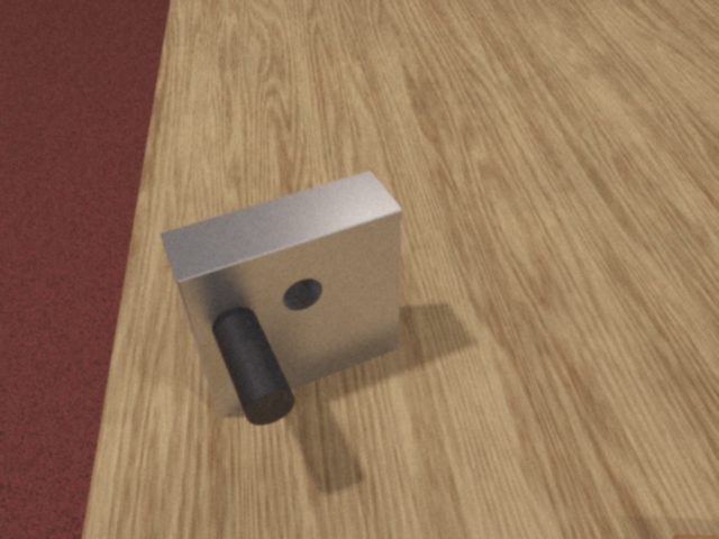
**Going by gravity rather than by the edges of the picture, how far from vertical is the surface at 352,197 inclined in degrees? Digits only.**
90

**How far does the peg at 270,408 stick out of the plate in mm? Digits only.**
40

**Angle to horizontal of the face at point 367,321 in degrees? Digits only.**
90

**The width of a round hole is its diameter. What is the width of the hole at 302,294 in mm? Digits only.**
16

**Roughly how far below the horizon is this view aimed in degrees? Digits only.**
44

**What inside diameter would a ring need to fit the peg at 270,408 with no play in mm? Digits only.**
17

